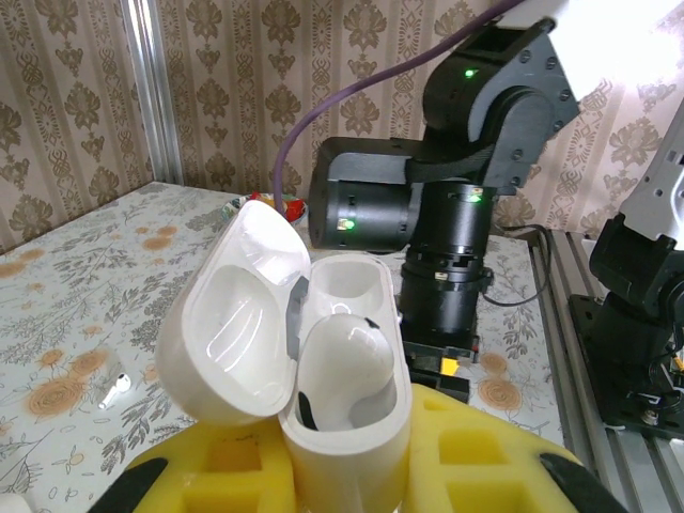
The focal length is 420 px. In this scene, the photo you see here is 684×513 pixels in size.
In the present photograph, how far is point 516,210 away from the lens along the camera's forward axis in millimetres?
709

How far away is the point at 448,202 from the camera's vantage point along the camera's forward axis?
264mm

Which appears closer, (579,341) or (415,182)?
(415,182)

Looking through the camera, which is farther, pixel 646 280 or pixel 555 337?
pixel 555 337

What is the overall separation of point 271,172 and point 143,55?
0.304m

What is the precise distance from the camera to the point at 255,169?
814 millimetres

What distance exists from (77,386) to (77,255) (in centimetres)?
25.9

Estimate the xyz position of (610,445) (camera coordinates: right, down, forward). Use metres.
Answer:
(0.223, 0.158, 0.347)

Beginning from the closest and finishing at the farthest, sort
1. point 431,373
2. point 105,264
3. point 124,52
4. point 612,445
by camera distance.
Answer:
point 431,373 → point 612,445 → point 105,264 → point 124,52

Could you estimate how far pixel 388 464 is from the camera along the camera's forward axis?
0.197ft

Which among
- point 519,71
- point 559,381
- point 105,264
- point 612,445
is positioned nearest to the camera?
point 519,71

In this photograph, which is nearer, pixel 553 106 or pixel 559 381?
pixel 553 106

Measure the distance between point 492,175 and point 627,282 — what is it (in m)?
0.218

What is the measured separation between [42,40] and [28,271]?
33.3 centimetres

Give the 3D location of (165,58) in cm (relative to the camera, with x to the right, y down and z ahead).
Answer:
(-33.2, -36.5, 75.8)

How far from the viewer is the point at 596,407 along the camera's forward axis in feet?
1.243

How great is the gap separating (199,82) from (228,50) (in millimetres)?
88

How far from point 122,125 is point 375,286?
0.809 m

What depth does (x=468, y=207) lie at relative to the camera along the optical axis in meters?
0.263

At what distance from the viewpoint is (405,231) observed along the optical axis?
0.847ft

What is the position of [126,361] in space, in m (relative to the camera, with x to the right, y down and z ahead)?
(-0.214, 0.102, 0.404)

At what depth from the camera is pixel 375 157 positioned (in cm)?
24.1

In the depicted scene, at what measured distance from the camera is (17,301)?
47.6cm
